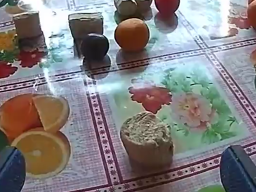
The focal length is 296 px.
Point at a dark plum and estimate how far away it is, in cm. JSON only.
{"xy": [94, 46], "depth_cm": 28.3}
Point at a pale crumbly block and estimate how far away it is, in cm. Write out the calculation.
Pixel: (147, 140)
Endpoints: (125, 150), (170, 132)
Span in pixels = √((170 − 125)² + (150 − 132)²) = 48 px
Actual span ≈ 3.2 cm
Depth = focal length × actual span ÷ span in pixels = 296 × 3.2 ÷ 48 = 19.7 cm
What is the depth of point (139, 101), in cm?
24.7
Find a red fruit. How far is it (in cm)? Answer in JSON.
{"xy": [166, 1], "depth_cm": 33.9}
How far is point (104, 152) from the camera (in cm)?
21.0
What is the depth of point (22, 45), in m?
0.316
